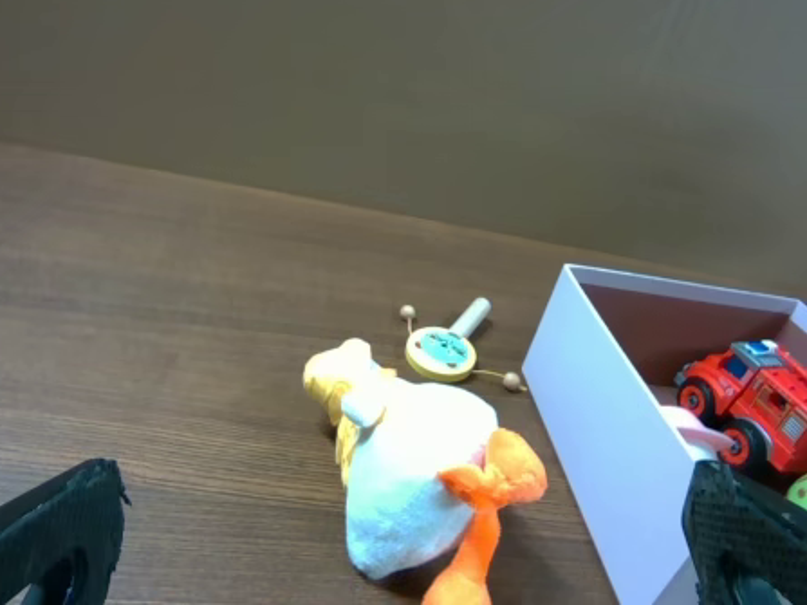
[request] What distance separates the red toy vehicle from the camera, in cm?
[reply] approx. 37.7 centimeters
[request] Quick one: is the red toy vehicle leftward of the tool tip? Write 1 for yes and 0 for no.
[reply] 0
